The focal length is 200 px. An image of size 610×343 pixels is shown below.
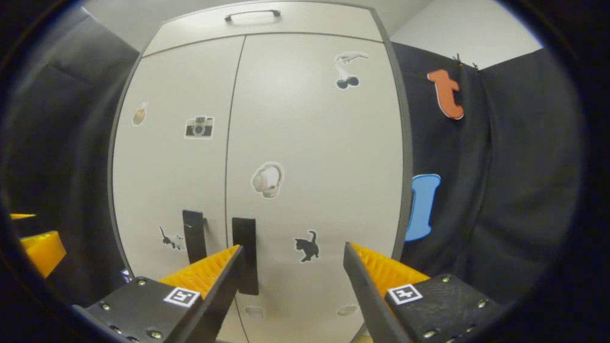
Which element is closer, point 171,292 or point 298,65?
point 171,292

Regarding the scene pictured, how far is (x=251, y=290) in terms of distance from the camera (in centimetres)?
23.2

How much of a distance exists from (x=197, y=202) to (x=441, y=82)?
1.056 metres

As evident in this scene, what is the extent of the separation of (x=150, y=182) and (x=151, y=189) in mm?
11

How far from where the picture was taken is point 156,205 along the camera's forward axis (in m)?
0.241

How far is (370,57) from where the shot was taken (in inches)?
10.77

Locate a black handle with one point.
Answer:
(252, 14)

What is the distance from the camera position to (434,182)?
0.658m

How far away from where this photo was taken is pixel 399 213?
0.854 feet

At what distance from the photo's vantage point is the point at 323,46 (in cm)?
27.2

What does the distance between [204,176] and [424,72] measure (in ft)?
3.188

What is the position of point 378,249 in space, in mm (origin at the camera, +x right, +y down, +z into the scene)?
(113, 134, 257)

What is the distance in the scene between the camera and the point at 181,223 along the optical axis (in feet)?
0.794

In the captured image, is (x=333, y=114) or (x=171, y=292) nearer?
(x=171, y=292)

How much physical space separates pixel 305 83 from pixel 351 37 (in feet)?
0.547

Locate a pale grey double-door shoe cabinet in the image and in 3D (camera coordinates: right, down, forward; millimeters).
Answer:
[281, 126], at (-32, -70, 258)

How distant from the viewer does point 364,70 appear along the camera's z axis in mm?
270

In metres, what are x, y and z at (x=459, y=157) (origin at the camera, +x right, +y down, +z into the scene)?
(0.710, -0.065, 0.669)
